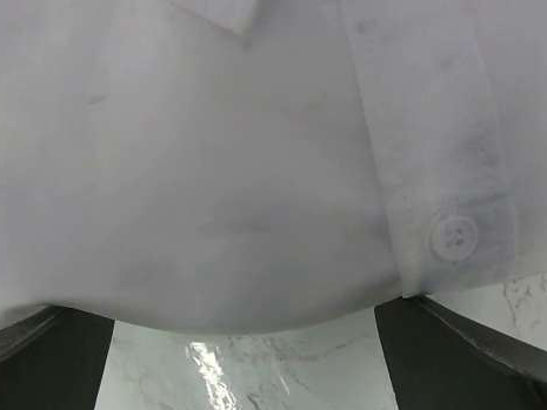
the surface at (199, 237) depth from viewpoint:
0.14 metres
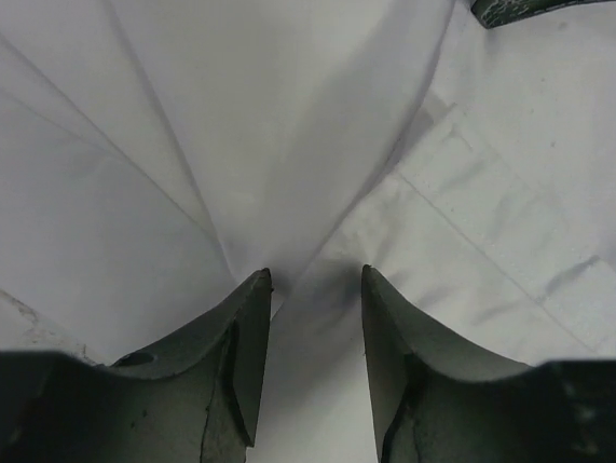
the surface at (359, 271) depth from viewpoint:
0.17 metres
